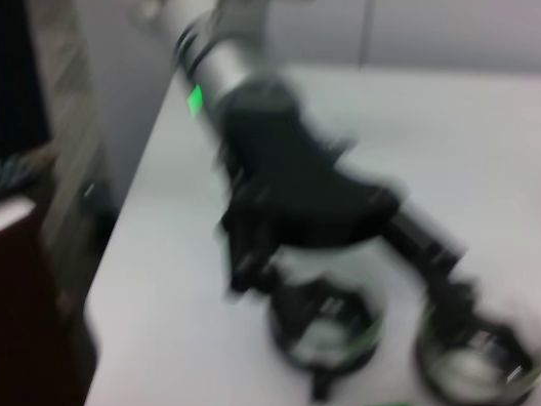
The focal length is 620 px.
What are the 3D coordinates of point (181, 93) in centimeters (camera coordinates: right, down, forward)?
(-10.2, -12.5, 70.8)

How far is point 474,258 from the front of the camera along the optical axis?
1.648ft

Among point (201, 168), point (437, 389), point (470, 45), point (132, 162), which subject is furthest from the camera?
point (132, 162)

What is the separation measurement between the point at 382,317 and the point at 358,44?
41.0cm

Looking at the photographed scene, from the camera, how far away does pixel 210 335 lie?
1.436ft

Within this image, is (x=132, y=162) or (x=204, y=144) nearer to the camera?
(x=204, y=144)

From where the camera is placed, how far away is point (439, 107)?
69.0 centimetres

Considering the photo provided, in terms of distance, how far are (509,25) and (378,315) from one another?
17.63 inches

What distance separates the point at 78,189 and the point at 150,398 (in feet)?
4.36

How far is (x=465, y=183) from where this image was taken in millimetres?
582

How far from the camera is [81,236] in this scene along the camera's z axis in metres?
1.50

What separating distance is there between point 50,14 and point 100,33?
5.764ft

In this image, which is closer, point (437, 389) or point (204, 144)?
point (437, 389)

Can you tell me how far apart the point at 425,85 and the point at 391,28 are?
0.08 metres

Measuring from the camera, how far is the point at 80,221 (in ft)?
5.05

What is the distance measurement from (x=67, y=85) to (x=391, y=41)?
1.61 metres

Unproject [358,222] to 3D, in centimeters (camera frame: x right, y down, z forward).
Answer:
(4.4, 1.0, 31.0)

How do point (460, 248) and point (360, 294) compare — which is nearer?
point (360, 294)

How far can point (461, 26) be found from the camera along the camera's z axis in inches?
28.34

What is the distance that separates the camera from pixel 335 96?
0.71m

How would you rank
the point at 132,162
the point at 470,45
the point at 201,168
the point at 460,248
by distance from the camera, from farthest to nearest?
1. the point at 132,162
2. the point at 470,45
3. the point at 201,168
4. the point at 460,248

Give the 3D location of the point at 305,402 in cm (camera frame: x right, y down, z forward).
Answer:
(2.2, 12.6, 39.7)

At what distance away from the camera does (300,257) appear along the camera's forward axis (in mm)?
501
